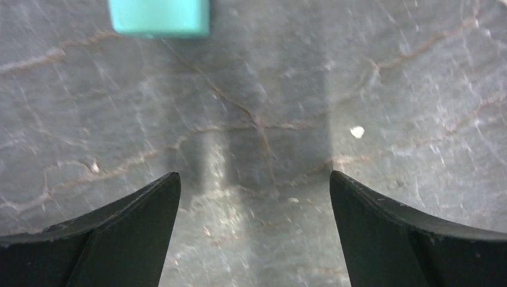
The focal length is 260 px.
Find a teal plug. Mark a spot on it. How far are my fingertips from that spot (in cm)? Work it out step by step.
Where the fingertips would meet: at (254, 176), depth ≈ 14.9 cm
Teal plug: at (143, 18), depth ≈ 11.0 cm
Ahead = object depth − fingertip depth = 11.0 − 14.9 = -3.9 cm
Right of the fingertips ≈ -4.7 cm
Down from the fingertips ≈ -7.3 cm
Distance = √(ahead² + right² + down²) = √((-3.9)² + (-4.7)² + (-7.3)²) = 9.5 cm
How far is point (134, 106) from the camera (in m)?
0.15
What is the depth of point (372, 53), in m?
0.14
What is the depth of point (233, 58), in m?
0.14
